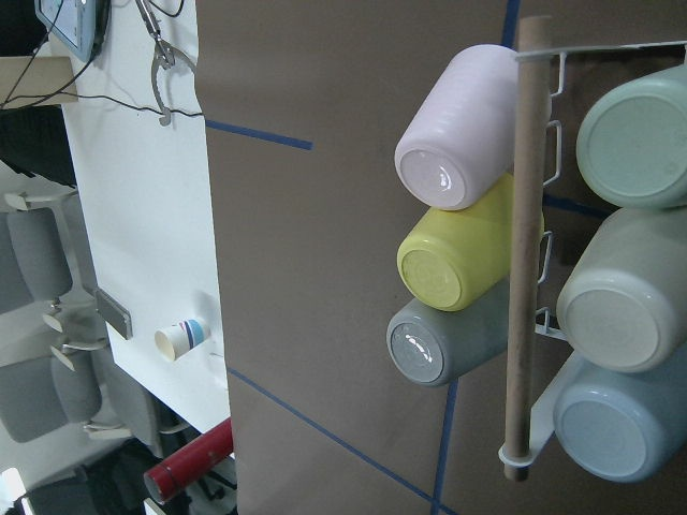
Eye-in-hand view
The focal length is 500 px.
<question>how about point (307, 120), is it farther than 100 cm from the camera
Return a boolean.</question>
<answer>false</answer>
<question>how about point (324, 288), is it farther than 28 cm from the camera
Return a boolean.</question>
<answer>true</answer>
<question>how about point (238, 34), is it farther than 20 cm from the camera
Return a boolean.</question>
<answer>true</answer>
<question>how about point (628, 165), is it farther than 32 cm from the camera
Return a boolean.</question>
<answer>false</answer>
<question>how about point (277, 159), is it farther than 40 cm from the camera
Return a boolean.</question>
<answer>true</answer>
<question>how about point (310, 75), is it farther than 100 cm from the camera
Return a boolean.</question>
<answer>false</answer>
